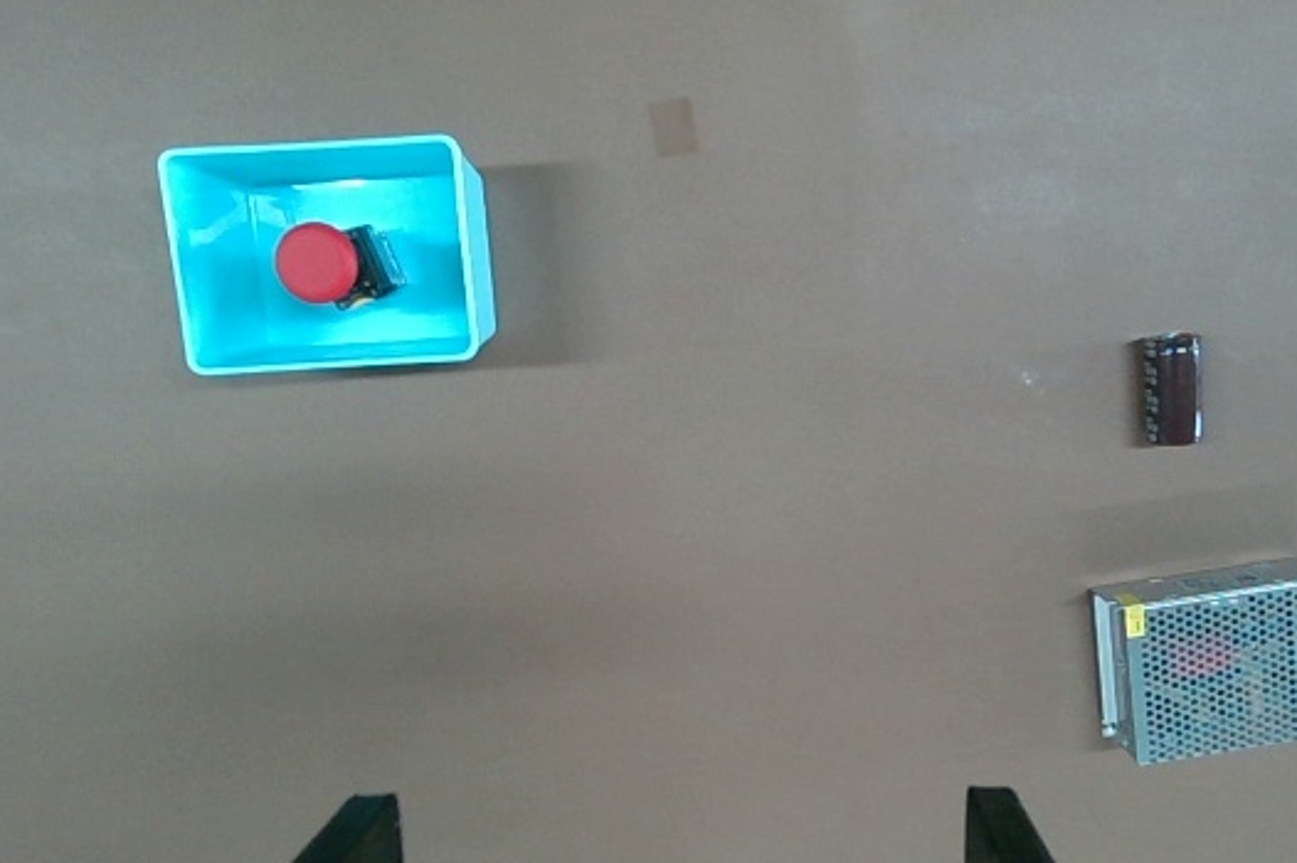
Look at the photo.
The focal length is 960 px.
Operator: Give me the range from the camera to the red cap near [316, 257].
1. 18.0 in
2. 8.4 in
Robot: 1.
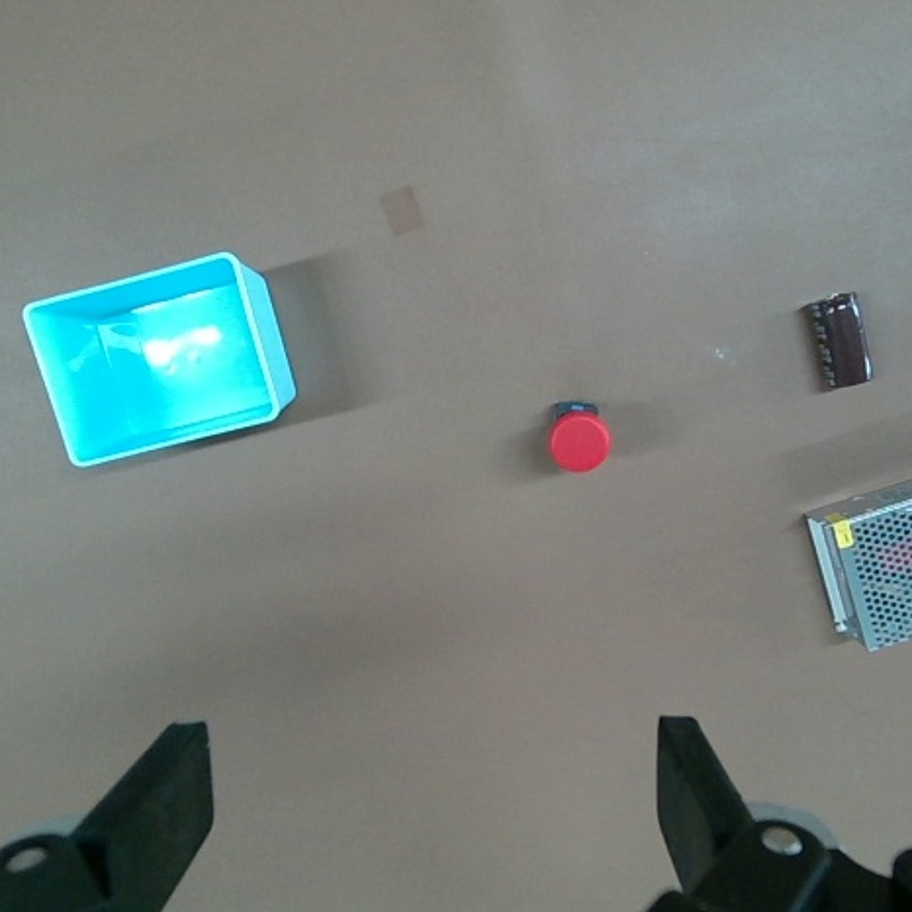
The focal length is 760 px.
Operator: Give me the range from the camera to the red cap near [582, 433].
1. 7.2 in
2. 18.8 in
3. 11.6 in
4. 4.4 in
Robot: 2.
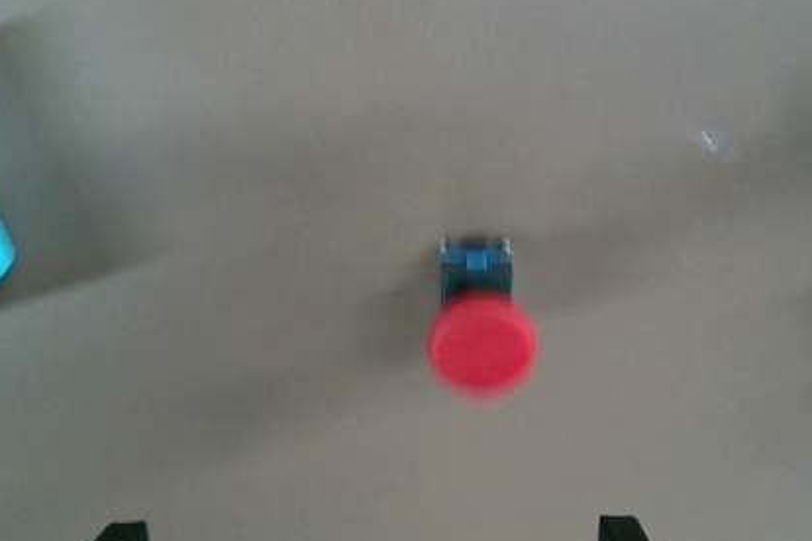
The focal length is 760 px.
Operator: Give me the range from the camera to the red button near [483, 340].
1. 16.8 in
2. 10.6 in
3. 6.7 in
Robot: 2.
